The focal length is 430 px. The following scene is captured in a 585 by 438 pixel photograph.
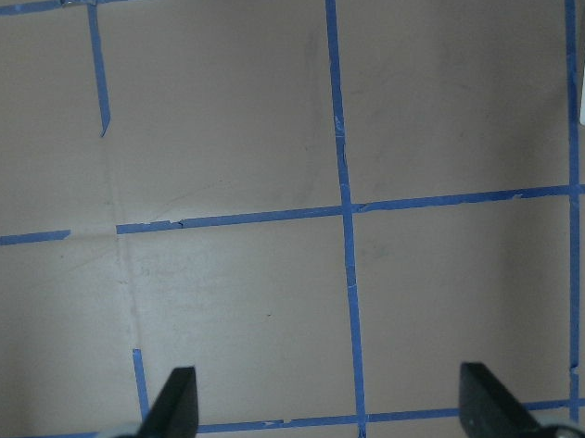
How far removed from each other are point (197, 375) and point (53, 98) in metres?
0.338

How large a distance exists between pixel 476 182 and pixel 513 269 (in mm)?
102

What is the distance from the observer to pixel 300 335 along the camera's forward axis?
0.477 m

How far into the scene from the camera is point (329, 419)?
1.600 feet

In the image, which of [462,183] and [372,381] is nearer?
[462,183]

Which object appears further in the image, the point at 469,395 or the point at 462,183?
the point at 462,183

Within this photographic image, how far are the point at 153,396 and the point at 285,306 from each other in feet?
0.610

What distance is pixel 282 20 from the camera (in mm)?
434

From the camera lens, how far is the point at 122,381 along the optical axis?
49.0 centimetres

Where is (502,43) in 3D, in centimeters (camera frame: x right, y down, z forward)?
(21.0, -17.6, 43.0)

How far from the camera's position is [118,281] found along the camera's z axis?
0.475 m

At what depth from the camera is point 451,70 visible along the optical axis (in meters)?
0.435

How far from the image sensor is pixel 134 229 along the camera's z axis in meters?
0.467

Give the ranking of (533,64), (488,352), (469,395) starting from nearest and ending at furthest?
1. (469,395)
2. (533,64)
3. (488,352)

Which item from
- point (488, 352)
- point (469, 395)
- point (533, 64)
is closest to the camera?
point (469, 395)

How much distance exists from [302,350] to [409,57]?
330 millimetres

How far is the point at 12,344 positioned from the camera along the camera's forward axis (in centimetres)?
48.9

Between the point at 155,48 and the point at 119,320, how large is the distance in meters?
0.296

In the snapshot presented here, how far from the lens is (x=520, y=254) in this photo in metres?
0.457

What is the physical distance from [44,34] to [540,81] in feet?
1.671

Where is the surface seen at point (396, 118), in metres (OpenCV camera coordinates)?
(0.107, -0.103, 0.443)

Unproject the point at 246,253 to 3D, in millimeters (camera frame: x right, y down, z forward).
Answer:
(-50, 37, 467)

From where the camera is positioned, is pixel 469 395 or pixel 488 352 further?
pixel 488 352
